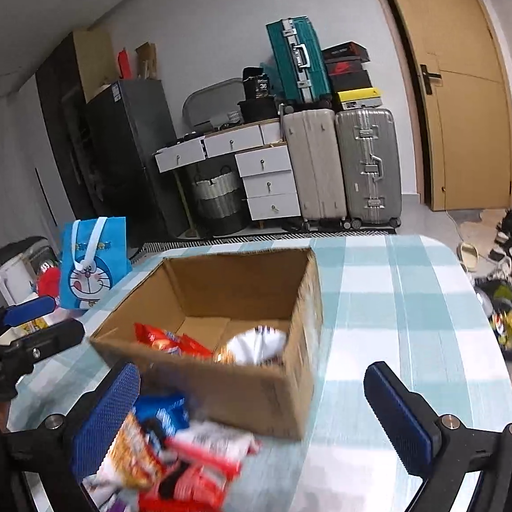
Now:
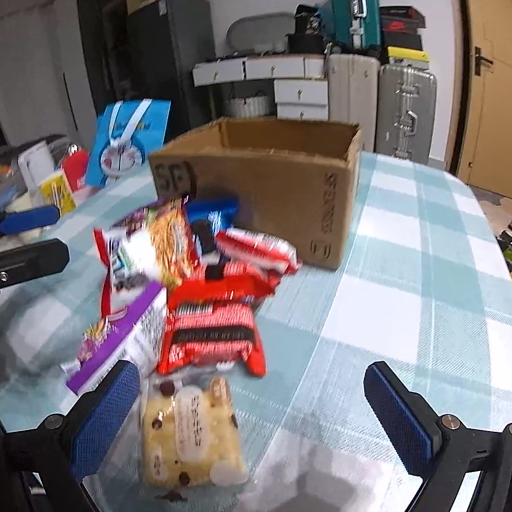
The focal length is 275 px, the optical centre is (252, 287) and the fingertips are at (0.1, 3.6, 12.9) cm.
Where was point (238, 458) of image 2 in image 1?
out of view
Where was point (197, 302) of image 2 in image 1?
[162, 507]
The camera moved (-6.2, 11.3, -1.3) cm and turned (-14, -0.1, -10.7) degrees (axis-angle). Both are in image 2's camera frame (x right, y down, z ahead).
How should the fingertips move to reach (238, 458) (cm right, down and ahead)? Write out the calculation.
In image 1: out of view, so can't triangulate
Depth ≈ 14.4 cm
Right of the camera ≈ -0.8 cm
Down from the camera ≈ 10.5 cm
From the fingertips = (right, down, depth) − fingertips = (-0.8, 10.5, 14.4) − (0.1, 3.6, 12.9) = (-0.9, 6.9, 1.5) cm
Between the fingers? no
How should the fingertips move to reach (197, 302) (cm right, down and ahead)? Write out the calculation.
In image 1: (162, 507)
Lens distortion: too large to triangulate
Depth ≈ 21.9 cm
Right of the camera = (x − centre x) × depth / focal length = (197 − 252) × 21.9 / 275 = -4.4 cm
Down from the camera = (y − centre y) × depth / focal length = (302 − 287) × 21.9 / 275 = 1.2 cm
From the fingertips = (right, down, depth) − fingertips = (-4.4, 1.2, 21.9) − (0.1, 3.6, 12.9) = (-4.5, -2.4, 9.0) cm
Between the fingers? no
